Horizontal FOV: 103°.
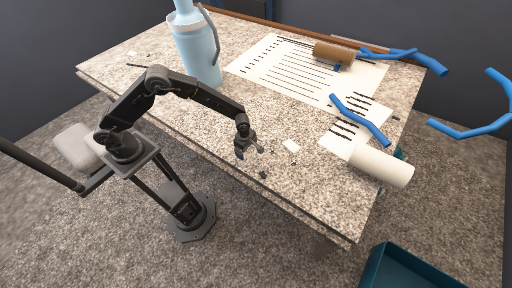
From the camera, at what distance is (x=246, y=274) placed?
137.3 cm

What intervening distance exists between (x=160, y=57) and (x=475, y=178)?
272.3 centimetres

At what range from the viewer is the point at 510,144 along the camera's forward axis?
1.81 m

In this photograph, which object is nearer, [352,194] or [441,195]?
[352,194]

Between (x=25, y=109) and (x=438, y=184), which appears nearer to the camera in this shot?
(x=438, y=184)

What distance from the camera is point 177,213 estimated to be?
4.155ft

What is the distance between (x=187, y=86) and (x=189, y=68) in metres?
0.60

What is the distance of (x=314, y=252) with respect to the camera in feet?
4.33

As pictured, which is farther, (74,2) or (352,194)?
(74,2)

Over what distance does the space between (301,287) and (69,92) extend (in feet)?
10.23

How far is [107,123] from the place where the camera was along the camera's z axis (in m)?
0.72

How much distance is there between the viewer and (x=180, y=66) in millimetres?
1512

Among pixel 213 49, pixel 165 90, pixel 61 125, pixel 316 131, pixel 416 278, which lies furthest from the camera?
pixel 61 125

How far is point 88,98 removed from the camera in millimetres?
2597

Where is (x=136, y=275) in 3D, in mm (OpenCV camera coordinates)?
(-820, 903, 1406)

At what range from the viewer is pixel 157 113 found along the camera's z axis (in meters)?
1.22

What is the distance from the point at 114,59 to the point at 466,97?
3.02 metres

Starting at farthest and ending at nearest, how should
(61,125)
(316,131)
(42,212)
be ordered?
(61,125), (42,212), (316,131)

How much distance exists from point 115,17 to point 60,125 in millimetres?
1419

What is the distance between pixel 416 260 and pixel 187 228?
1.47 metres

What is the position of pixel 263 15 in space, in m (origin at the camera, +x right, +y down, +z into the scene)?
(0.083, -1.429, 2.278)

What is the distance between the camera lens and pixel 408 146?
1.90m

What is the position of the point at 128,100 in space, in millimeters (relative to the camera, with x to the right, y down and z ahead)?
(-414, -141, 665)
